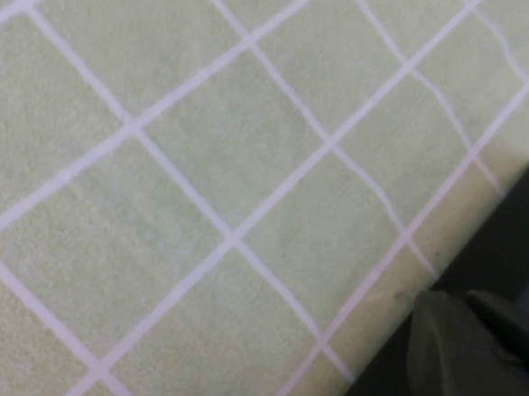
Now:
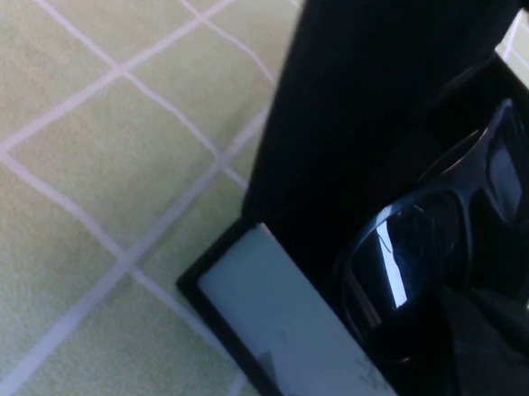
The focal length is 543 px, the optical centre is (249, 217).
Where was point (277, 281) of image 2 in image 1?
out of view
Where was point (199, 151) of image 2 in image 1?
[300, 338]
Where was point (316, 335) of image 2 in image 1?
out of view
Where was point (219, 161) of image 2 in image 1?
[320, 341]
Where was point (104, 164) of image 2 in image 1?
[202, 373]
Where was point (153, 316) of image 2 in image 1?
out of view
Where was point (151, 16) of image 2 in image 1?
[275, 152]
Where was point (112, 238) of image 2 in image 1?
out of view
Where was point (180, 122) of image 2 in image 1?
[286, 301]
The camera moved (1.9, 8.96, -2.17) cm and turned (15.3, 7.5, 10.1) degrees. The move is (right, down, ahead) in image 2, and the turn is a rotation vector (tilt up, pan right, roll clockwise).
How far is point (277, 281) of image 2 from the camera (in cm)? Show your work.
Match in image 1: out of view, so can't triangulate
Depth ≈ 11.8 cm
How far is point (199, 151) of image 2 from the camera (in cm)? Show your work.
Match in image 1: (300, 338)
Lens distortion: small
Corrected for the turn = (300, 338) rotated by (-15.3, -7.5, -10.1) degrees = (266, 496)
Parallax in y = 496 - 151 = 345 px
Pixels from centre = 496 - 217 = 279 px
Depth = (focal length * move down - pixels from centre * move ahead) / parallax = (543 * 8.96 - 279 * (-2.17)) / 345 = (4865.28 - (-605.43)) / 345 = 5470.71 / 345 = 15.9 cm
